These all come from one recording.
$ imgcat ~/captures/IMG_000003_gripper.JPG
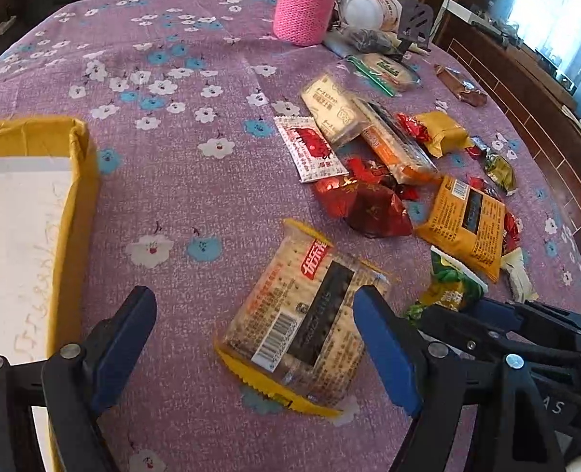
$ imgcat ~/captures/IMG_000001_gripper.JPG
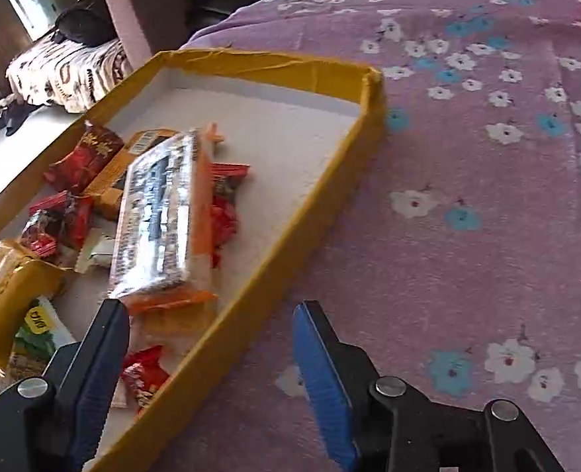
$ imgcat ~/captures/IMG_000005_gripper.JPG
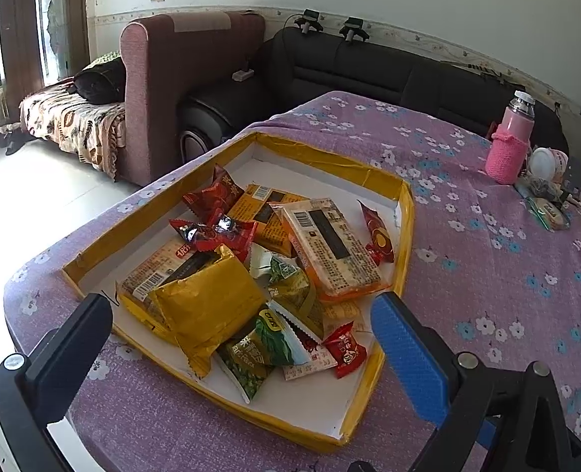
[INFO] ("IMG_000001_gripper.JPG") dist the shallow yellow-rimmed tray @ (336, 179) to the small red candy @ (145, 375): 14 centimetres
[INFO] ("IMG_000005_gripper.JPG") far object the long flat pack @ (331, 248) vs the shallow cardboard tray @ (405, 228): the shallow cardboard tray
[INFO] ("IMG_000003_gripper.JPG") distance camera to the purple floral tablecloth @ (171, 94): 24 centimetres
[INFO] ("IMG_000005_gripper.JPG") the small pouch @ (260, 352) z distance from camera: 19 centimetres
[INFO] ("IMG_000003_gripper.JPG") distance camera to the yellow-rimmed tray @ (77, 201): 12 centimetres
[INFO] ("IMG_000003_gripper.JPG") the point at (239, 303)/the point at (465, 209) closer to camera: the point at (239, 303)
